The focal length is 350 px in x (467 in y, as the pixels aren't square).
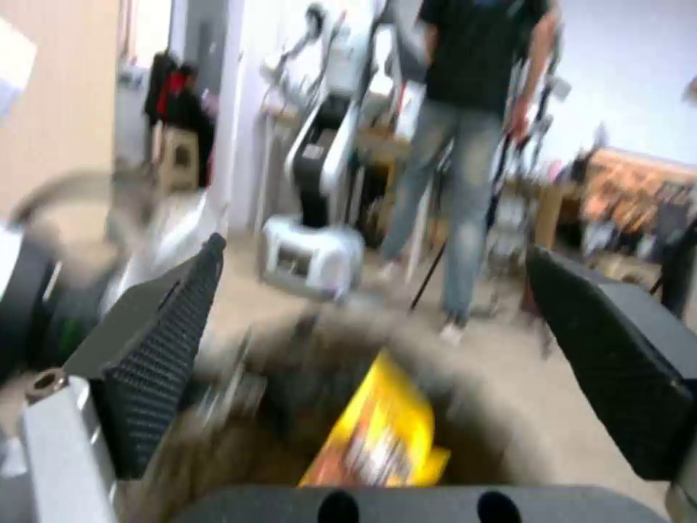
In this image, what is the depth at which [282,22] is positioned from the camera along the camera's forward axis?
2366mm

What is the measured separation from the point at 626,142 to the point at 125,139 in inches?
190.26

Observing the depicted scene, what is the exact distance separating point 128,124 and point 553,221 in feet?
12.74

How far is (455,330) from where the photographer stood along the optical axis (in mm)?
1694

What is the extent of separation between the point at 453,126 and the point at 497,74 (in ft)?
0.77

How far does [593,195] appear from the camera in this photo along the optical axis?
2039 millimetres

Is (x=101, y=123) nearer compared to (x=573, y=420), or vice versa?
(x=573, y=420)

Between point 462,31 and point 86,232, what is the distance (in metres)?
1.77

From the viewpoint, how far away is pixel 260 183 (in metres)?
2.48

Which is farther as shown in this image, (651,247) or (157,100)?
(157,100)

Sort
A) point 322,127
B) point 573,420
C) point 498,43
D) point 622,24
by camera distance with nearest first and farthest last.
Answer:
point 573,420 < point 498,43 < point 322,127 < point 622,24

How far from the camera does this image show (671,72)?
309.4 cm

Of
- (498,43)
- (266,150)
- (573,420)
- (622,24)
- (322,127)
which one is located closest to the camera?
(573,420)

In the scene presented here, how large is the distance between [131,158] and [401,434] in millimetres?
4098

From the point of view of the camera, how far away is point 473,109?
1510 millimetres

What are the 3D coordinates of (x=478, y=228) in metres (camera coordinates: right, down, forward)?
(0.576, -0.114, 1.575)

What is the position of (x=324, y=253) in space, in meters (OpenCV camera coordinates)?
(-0.109, -0.029, 1.603)

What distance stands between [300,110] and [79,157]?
3.412 feet

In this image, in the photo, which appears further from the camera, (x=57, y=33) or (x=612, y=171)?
(x=612, y=171)

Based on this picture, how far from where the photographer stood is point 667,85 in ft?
10.19

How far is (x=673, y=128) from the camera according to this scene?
3135 mm

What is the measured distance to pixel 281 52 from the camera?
180.0 cm

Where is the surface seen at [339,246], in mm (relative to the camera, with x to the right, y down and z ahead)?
(-44, -54, 1635)
